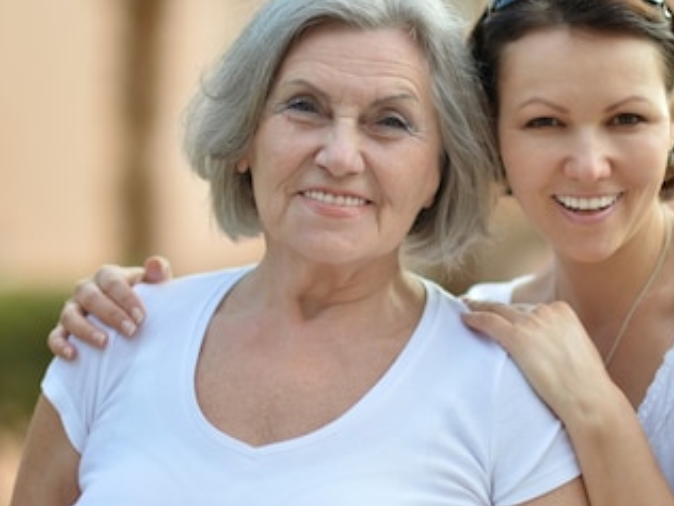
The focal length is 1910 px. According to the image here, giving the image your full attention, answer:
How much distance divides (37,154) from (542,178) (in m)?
21.7

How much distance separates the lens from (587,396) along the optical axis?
8.45 feet

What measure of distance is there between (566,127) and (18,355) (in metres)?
13.7

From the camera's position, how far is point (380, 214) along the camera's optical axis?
2663 millimetres

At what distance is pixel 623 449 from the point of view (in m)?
2.52

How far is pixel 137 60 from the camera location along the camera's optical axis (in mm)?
13199

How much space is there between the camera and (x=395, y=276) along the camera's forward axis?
2.80 m

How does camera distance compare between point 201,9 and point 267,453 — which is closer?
point 267,453

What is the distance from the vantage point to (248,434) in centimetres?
262

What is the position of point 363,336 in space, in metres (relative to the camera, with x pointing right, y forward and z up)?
(0.04, 2.73, -0.12)

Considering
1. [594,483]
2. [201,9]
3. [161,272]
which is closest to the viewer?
[594,483]

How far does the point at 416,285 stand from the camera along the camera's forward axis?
2849 mm

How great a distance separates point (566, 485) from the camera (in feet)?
8.34

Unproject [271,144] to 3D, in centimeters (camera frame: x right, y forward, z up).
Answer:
(-9, 267, 15)

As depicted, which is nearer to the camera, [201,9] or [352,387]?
[352,387]

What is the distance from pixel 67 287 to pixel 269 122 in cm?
1606

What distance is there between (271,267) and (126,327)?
23 centimetres

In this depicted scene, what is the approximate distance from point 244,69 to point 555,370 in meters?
0.61

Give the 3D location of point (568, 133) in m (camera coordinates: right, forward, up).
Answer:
(0.33, 2.73, 0.17)

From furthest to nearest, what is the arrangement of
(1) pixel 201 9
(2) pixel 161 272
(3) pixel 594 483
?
(1) pixel 201 9
(2) pixel 161 272
(3) pixel 594 483

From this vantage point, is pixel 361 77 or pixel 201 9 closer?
pixel 361 77

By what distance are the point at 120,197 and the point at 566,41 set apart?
10162 mm

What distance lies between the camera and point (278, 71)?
2.69 m
